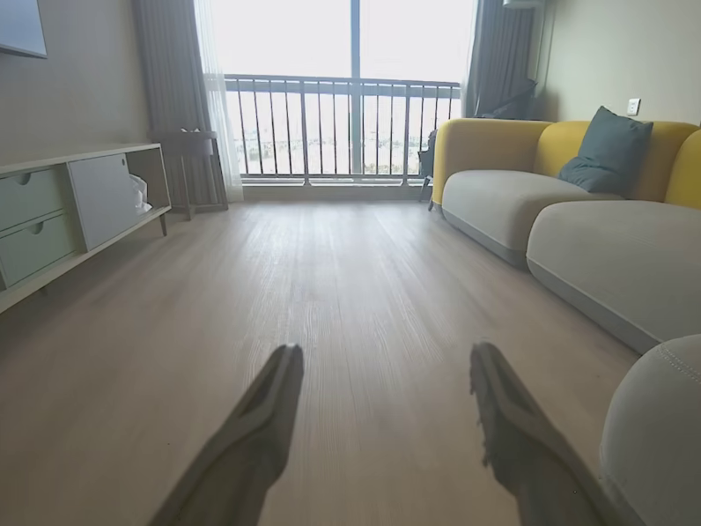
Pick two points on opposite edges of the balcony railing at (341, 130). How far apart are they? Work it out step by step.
Actual size ≈ 69.8 cm
Edge pixels: (340, 179), (343, 79)
Size in the image = √((343 − 340)² + (179 − 79)²) = 100 px
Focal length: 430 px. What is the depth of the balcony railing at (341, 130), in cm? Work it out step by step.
Distance from the camera = focal length × actual size / size in the image = 430 × 69.8 / 100 = 300.1 cm
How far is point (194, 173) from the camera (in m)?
2.662
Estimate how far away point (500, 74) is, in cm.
296.1
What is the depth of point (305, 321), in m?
1.345
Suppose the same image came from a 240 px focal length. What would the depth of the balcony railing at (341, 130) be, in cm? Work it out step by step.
Distance from the camera = focal length × actual size / size in the image = 240 × 69.8 / 100 = 167.5 cm
